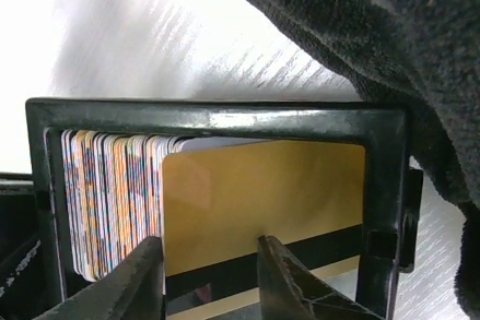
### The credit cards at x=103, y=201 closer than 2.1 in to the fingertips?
yes

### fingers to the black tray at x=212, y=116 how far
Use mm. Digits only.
41

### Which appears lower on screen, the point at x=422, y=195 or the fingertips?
the fingertips

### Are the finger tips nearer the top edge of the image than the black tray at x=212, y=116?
no

